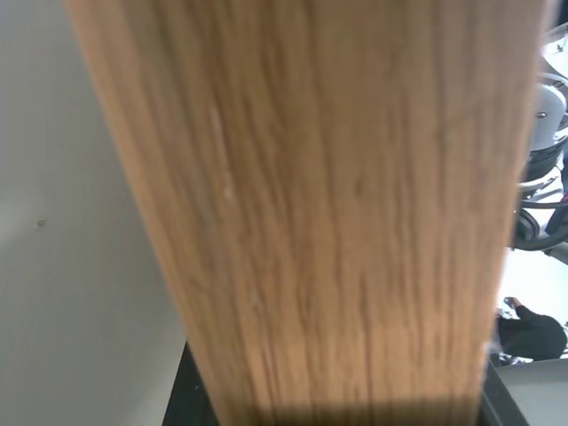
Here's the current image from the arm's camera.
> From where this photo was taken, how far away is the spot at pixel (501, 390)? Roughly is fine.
0.07 meters
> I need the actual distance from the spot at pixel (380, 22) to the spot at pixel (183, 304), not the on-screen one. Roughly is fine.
0.05 meters
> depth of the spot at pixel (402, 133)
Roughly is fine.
0.05 meters
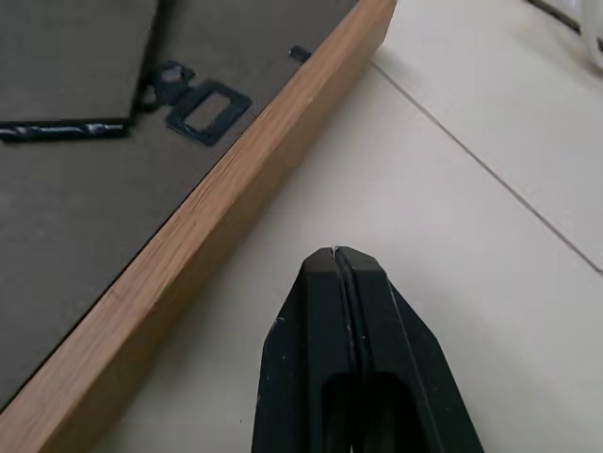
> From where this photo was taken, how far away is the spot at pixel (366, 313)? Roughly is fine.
0.07 meters
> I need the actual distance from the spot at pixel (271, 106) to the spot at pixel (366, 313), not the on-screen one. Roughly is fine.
0.07 meters
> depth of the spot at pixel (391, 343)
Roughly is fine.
0.06 meters
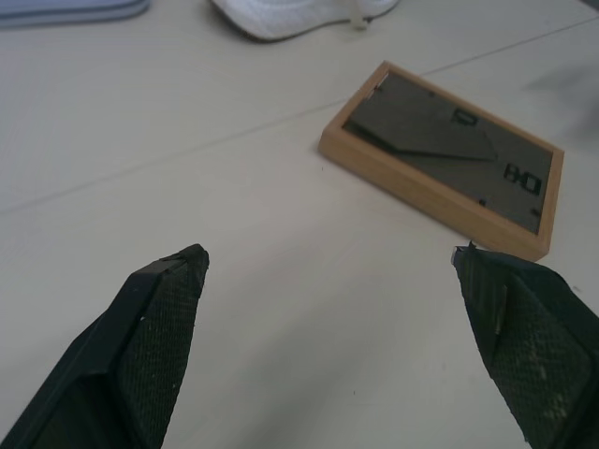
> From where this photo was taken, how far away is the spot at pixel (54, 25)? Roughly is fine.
0.29 meters
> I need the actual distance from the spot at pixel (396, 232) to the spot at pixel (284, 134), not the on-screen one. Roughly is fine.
0.11 meters
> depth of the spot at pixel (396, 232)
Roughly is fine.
0.24 meters
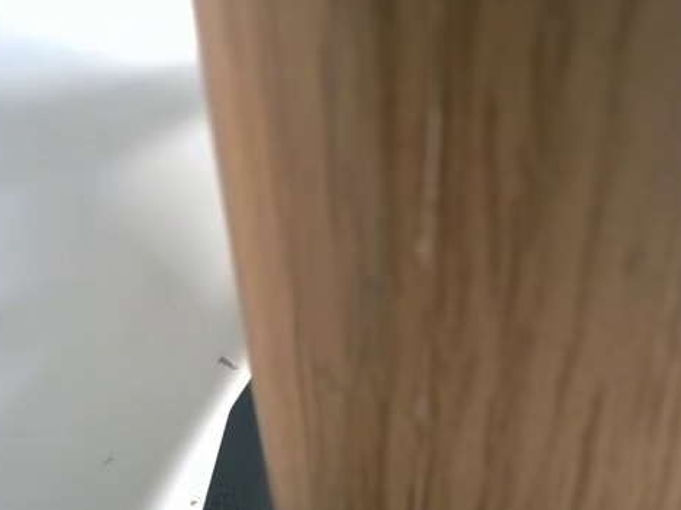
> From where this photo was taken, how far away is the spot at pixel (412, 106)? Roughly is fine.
0.04 meters
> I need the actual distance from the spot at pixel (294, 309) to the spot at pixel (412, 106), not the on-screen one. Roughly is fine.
0.02 meters
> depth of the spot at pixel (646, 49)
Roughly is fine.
0.04 meters
